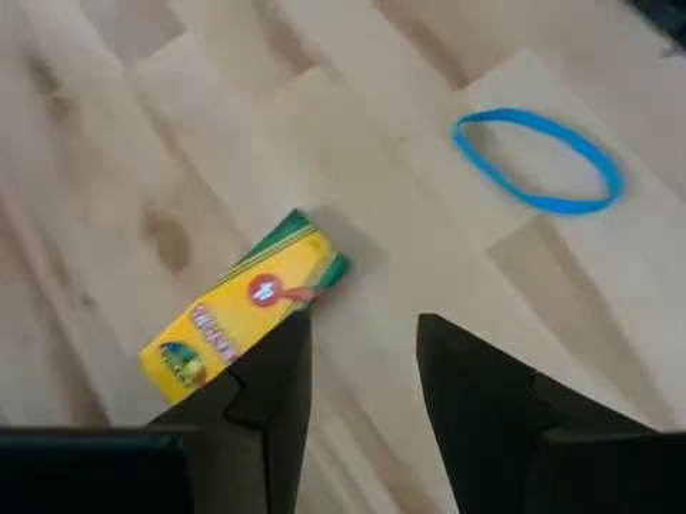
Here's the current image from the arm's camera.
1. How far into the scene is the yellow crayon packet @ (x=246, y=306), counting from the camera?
19.8 centimetres
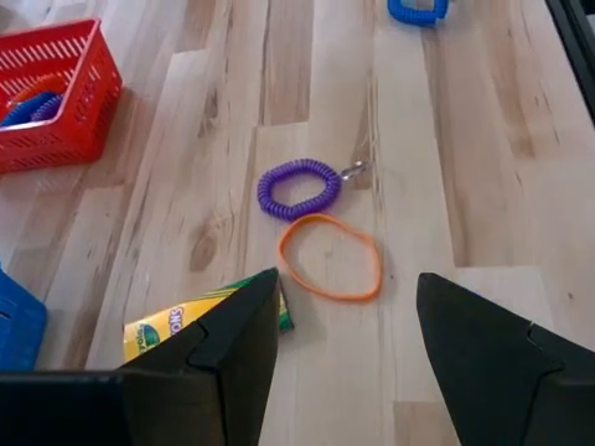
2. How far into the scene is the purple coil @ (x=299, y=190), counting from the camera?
27.1 centimetres
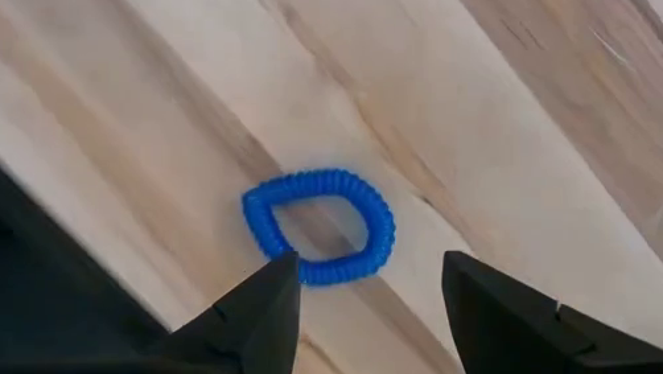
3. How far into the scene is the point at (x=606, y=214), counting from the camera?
15.7 centimetres
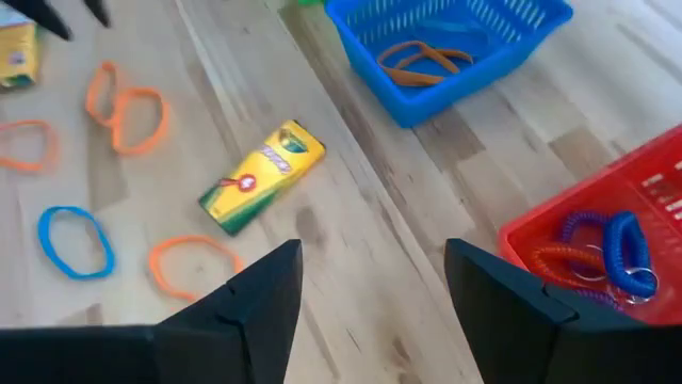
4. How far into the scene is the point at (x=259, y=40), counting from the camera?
33.1 centimetres
